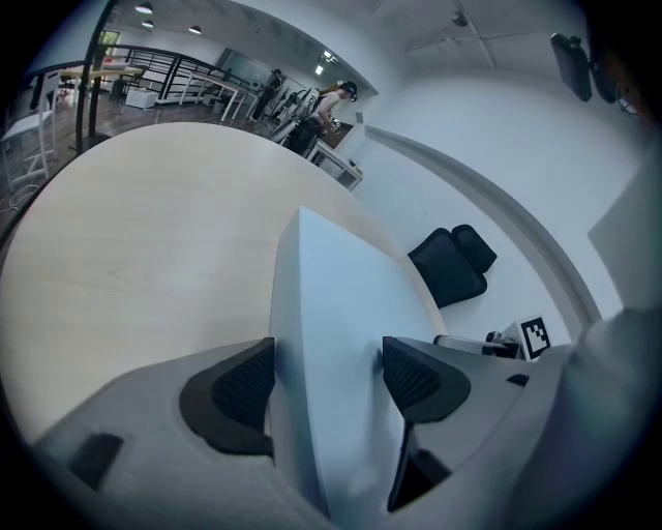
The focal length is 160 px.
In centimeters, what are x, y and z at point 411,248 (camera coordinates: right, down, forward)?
(70.1, -9.7, 126.3)

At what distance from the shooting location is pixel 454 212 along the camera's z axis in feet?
3.341

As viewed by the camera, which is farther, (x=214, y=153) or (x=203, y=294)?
(x=214, y=153)

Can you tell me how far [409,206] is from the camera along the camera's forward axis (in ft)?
4.548

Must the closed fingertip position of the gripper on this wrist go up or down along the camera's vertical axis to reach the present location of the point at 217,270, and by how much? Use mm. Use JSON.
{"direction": "up", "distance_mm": 43}

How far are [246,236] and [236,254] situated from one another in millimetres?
34

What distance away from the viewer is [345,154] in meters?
2.622

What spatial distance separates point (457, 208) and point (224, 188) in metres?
1.447

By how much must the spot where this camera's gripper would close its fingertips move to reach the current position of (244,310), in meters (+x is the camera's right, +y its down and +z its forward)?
(-0.087, -0.007, 0.022)

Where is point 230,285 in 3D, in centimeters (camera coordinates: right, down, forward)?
(-9.6, 2.4, 13.6)

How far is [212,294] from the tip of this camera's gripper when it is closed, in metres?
0.115

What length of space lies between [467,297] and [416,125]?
187.8 cm

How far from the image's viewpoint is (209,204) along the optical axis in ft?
0.555

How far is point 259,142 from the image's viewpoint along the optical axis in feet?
1.346

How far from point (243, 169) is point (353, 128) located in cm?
333.8

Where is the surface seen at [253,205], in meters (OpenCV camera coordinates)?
(-0.120, -0.087, 0.227)

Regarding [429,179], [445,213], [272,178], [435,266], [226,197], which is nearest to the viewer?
[226,197]

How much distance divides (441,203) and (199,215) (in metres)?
1.533

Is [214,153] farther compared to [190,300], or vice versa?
[214,153]

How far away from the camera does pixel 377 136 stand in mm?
2140

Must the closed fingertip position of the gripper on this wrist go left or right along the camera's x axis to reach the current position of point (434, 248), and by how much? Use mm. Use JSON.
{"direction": "right", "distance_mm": 731}

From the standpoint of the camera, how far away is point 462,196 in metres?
0.979

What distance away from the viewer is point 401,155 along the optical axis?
5.303 ft

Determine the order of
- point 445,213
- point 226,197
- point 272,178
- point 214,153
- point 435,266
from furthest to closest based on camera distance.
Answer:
point 445,213, point 435,266, point 272,178, point 214,153, point 226,197

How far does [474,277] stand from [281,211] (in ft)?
3.590

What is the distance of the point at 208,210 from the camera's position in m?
0.163
